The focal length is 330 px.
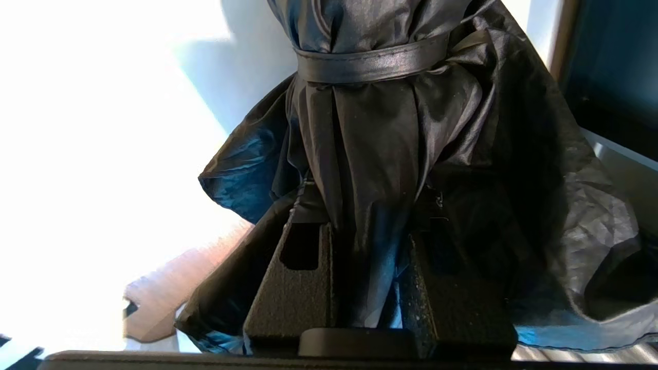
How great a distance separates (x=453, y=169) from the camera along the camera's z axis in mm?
120

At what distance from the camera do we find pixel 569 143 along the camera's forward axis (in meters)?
0.116

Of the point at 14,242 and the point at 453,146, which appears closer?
the point at 453,146

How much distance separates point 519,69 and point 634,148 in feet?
1.049

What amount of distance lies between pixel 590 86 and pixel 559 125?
32.7cm

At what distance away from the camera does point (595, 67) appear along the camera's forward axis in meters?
0.346

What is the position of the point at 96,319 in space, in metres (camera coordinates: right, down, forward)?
(-0.201, 0.113, 0.279)

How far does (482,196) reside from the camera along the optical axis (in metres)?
0.124

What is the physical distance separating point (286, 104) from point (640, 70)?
374mm

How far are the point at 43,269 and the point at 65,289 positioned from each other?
0.91 inches

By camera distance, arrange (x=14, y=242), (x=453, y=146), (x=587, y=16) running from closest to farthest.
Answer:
(x=453, y=146), (x=14, y=242), (x=587, y=16)

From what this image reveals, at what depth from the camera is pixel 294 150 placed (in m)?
0.126

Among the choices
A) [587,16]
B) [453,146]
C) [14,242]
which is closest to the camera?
[453,146]

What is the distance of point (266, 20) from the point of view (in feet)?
0.606

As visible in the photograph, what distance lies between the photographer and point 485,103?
0.114 meters

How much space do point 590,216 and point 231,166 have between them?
13.9cm

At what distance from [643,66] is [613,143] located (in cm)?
7.6

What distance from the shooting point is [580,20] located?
31.5 centimetres

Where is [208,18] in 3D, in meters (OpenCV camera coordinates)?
(-0.065, -0.090, 0.173)

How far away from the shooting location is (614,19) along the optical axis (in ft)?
1.019

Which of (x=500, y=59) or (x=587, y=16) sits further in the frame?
(x=587, y=16)

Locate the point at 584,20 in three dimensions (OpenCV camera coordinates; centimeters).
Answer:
(24.5, -16.3, 31.8)
